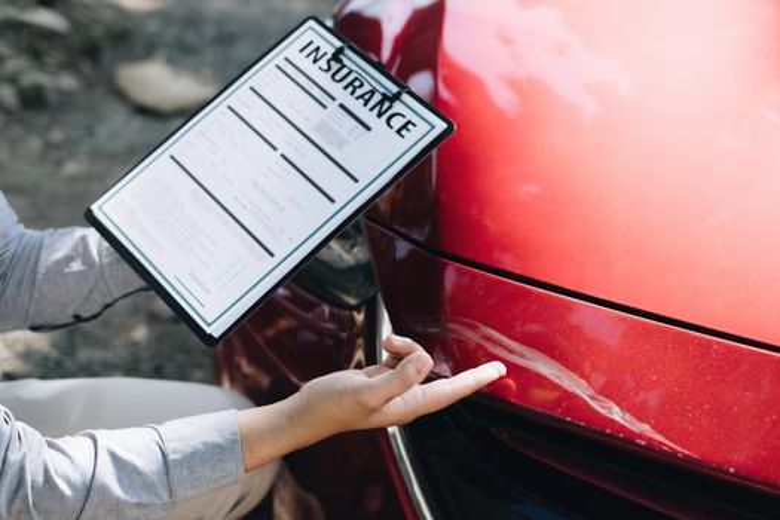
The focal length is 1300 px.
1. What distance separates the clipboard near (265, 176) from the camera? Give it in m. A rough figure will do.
1.22 metres
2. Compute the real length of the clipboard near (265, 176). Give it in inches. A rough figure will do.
12 inches
